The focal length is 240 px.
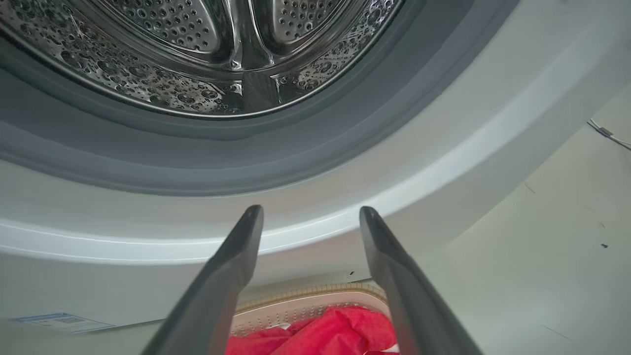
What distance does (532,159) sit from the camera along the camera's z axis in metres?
0.198

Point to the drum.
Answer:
[196, 49]

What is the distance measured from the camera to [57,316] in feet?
0.761

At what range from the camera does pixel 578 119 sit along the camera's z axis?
16.9 centimetres

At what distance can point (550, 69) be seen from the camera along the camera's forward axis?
14.9 centimetres

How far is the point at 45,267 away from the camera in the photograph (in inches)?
6.97
